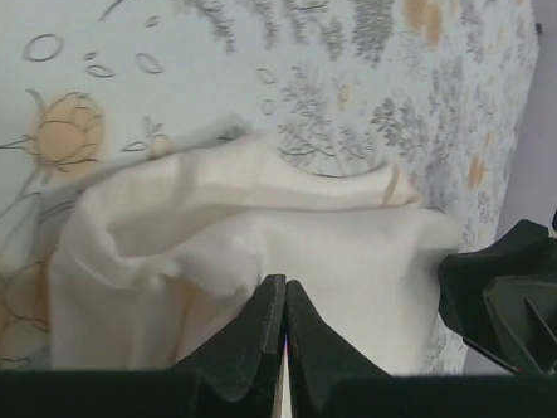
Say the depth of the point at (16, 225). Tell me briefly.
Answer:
Roughly 11.4 centimeters from the viewpoint.
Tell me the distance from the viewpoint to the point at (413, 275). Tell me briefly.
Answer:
27.1 centimeters or so.
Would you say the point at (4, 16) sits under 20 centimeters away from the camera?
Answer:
Yes
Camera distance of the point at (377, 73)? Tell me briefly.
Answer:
Around 26.4 centimeters.
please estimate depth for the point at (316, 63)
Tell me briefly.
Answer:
Depth: 21.0 centimeters.
